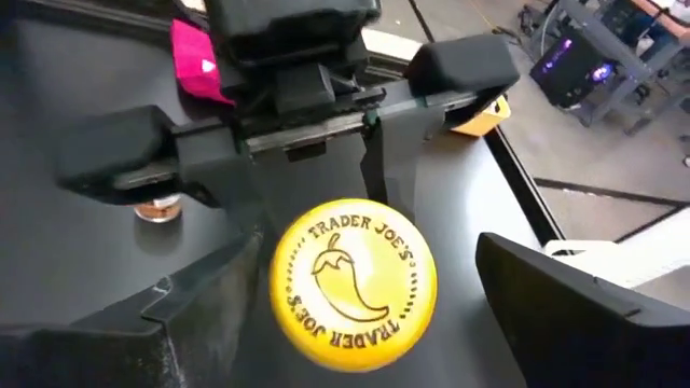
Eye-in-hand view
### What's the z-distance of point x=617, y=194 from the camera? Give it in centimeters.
242.0 centimeters

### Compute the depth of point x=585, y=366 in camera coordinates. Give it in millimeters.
66 millimeters

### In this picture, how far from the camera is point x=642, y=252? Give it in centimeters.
120.4 centimeters

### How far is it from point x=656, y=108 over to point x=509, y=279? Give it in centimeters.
419.5 centimeters

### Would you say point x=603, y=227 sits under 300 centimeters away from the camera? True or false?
true

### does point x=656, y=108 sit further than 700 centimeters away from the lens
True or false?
false

